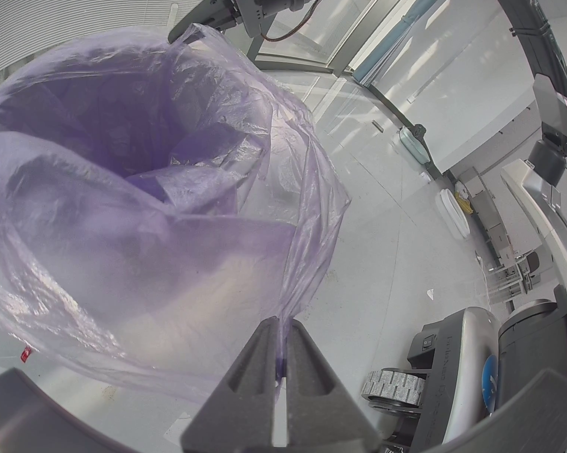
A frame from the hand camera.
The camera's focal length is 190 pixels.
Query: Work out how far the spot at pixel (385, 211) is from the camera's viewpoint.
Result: 704 mm
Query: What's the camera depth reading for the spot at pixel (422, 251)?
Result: 742 mm
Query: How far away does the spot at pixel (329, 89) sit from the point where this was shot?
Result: 1178 mm
